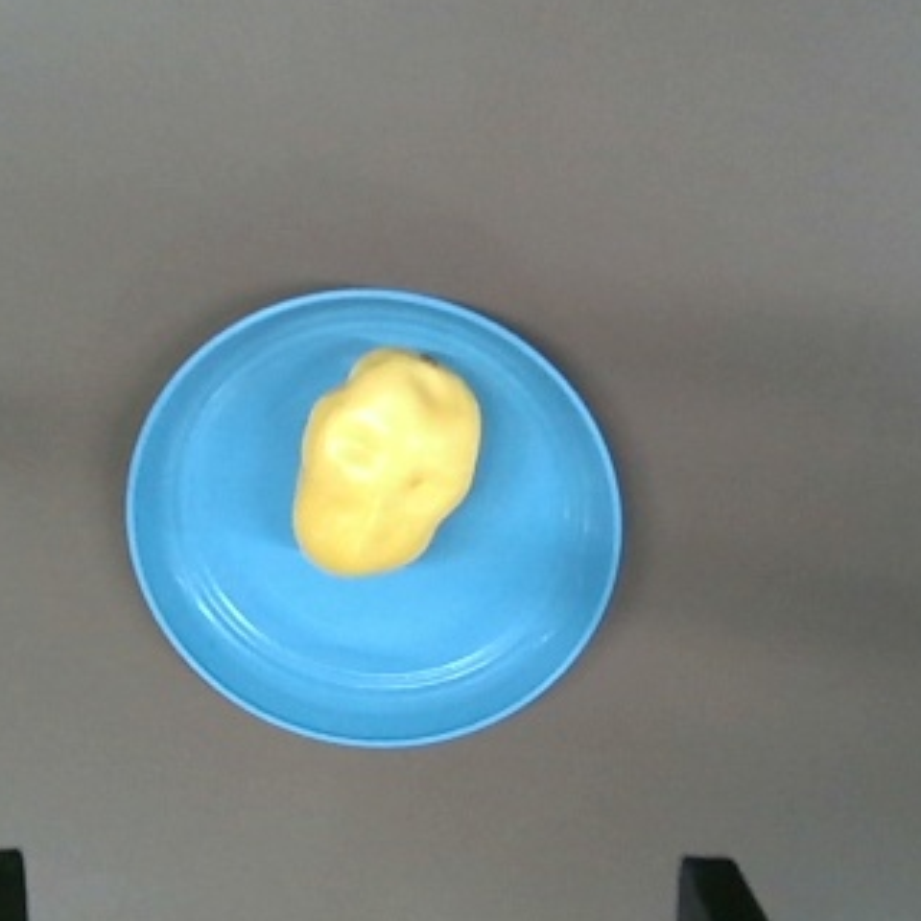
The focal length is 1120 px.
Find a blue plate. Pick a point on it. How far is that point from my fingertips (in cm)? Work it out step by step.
Where the fingertips would meet: at (362, 882), depth ~ 16.4 cm
Blue plate: at (424, 651), depth ~ 49.2 cm
Forward = object depth - fingertip depth = 49.2 - 16.4 = 32.8 cm
Right of the fingertips ~ 0.6 cm
Down from the fingertips ~ 1.8 cm
Total distance = sqrt(forward**2 + right**2 + down**2) = sqrt(32.8**2 + 0.6**2 + 1.8**2) = 32.9 cm
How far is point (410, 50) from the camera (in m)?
0.409
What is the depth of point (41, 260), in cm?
44.2
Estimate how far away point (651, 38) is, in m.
0.405
